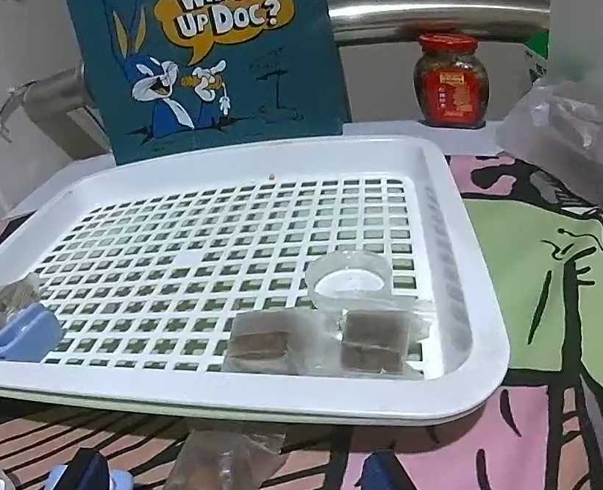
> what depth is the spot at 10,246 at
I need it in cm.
29.2 centimeters
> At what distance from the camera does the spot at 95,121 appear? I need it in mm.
729 millimeters
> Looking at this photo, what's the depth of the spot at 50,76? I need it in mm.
605 millimeters
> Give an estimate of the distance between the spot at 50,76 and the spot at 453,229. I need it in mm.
660 millimeters
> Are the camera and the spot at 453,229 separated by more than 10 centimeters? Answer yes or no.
yes
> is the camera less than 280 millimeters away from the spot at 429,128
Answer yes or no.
no
